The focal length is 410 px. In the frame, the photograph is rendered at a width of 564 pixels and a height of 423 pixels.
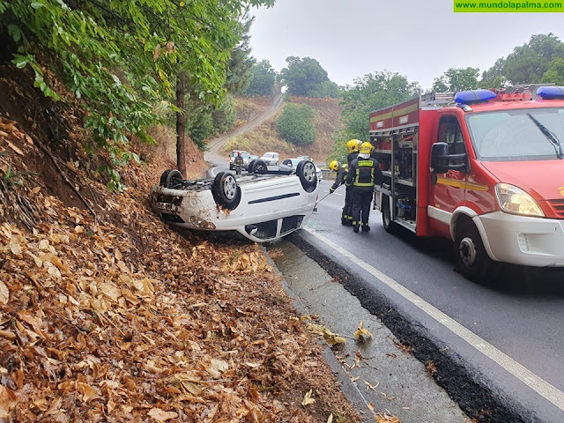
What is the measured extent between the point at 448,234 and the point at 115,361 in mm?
4888

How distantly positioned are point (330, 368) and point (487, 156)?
3.55 m

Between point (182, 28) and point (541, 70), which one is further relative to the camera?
point (541, 70)

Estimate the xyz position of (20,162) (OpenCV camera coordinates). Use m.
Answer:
(-2.52, -0.47, 3.95)

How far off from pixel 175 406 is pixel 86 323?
88cm

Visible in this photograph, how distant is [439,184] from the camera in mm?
6090

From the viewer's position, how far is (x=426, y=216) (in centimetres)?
651

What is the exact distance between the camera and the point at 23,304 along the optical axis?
2.48 meters

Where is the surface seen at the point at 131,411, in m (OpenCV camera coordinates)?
(-0.77, 1.02, 2.09)

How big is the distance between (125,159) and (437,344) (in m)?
3.48

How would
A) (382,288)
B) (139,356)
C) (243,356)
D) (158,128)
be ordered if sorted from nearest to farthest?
(139,356), (243,356), (382,288), (158,128)

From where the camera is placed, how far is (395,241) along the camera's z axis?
300 inches

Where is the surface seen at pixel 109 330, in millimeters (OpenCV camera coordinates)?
(-1160, 798, 2764)

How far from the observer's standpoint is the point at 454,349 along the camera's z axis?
358cm

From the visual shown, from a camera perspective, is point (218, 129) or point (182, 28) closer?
point (182, 28)

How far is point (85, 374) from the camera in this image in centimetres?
223

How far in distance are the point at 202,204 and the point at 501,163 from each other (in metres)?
3.98

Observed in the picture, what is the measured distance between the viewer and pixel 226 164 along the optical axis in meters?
45.1

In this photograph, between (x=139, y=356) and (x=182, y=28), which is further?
(x=182, y=28)

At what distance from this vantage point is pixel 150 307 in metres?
3.49

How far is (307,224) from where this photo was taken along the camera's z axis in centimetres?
948

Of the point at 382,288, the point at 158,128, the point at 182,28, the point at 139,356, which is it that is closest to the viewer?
the point at 139,356

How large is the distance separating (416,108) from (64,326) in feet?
19.0
